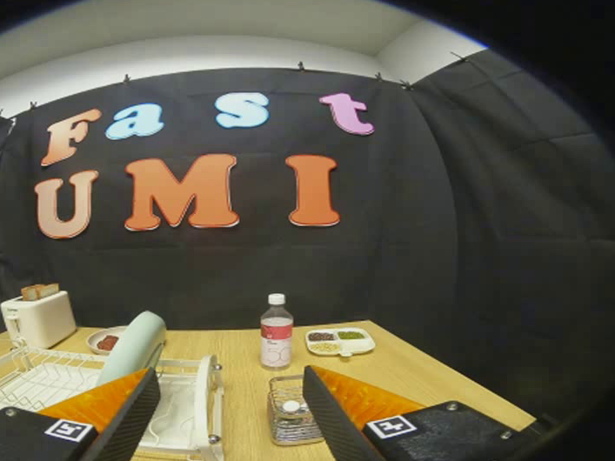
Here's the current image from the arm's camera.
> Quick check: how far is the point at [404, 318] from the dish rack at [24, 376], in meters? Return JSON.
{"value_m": 1.025}
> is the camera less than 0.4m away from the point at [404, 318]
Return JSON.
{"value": false}
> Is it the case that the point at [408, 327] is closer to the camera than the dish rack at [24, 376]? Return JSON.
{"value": false}
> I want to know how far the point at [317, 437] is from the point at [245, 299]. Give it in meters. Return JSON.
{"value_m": 0.533}
